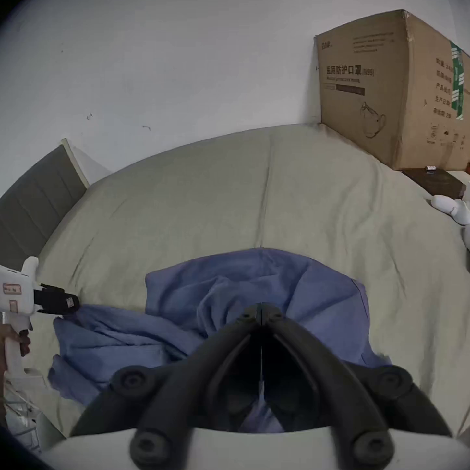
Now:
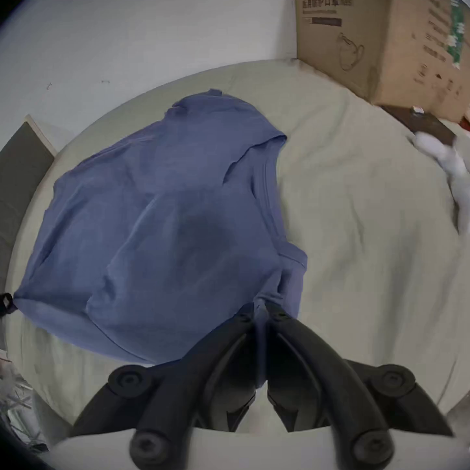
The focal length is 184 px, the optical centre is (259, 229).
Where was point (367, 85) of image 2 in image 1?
[389, 152]
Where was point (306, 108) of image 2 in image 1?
[344, 180]
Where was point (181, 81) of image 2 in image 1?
[218, 140]
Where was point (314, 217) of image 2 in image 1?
[369, 281]
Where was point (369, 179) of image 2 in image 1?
[404, 245]
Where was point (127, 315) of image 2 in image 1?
hidden
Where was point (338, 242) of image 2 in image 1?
[388, 298]
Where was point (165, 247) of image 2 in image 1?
hidden
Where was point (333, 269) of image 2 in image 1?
[387, 318]
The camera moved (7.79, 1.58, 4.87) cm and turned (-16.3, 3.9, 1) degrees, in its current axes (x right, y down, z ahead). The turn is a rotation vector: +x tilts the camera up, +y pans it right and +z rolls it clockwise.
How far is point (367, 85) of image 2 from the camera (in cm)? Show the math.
Match in image 1: (389, 152)
Lens distortion: too large to triangulate
Depth ≈ 31.7 cm
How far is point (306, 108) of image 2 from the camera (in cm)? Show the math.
Match in image 1: (344, 180)
Lens distortion: too large to triangulate
Depth ≈ 30.9 cm
